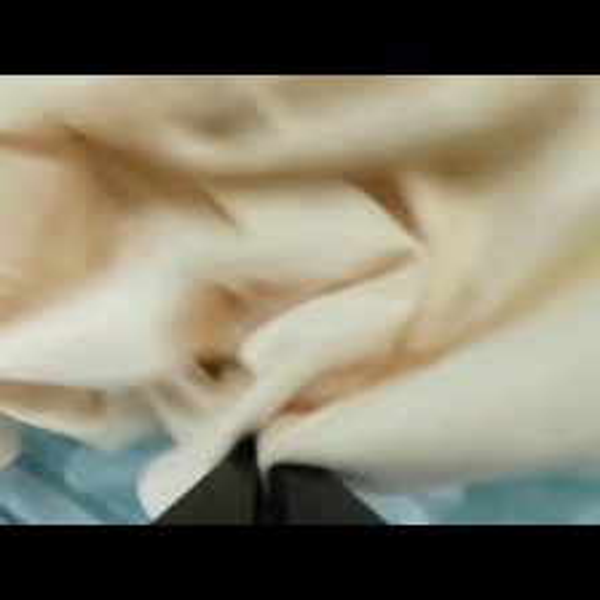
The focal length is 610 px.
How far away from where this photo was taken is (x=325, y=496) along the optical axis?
0.497 ft
